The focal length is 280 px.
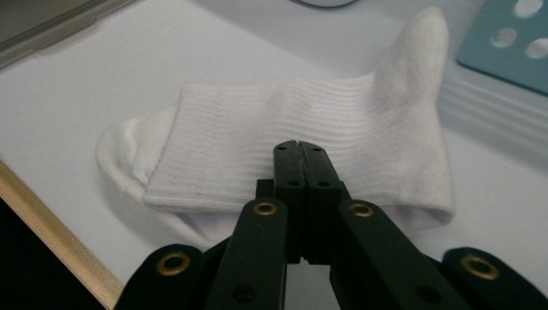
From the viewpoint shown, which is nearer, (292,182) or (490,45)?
(292,182)

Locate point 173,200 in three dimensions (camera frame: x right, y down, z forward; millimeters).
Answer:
(-35, 16, 98)

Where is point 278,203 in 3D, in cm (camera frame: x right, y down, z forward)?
(0.1, 1.2, 7.2)

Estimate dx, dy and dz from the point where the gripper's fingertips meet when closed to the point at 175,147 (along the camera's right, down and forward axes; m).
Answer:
(-0.050, -0.009, 0.005)

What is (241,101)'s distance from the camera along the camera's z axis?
0.456ft

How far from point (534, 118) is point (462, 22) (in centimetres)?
7.6

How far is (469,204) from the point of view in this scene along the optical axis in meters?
0.11

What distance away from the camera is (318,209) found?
0.07m

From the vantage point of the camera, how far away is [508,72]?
0.14 m

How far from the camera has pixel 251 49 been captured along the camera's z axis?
168 millimetres

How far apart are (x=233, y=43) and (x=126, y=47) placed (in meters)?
0.07

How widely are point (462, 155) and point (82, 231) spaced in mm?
166

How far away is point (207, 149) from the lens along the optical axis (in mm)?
118

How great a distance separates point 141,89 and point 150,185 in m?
0.08

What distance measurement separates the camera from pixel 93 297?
0.346ft

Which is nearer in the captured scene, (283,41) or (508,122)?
(508,122)

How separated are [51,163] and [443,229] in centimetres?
17.1

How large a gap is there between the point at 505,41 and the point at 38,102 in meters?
0.24

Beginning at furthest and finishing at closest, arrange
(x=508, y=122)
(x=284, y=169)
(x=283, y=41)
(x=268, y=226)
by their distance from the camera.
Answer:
1. (x=283, y=41)
2. (x=508, y=122)
3. (x=284, y=169)
4. (x=268, y=226)

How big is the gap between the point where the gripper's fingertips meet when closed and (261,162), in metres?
0.01

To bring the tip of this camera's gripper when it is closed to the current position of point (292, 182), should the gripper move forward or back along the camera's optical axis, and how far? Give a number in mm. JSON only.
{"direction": "back", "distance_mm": 33}

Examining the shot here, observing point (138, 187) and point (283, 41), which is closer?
point (138, 187)

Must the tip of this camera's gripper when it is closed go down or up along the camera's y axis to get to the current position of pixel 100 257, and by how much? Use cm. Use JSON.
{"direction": "down", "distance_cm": 3.4}

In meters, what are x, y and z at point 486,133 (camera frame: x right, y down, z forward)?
(0.098, -0.010, 0.129)

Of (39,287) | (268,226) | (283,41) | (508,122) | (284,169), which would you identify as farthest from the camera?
(283,41)

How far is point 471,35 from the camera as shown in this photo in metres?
0.14

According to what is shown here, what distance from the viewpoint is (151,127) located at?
126 mm
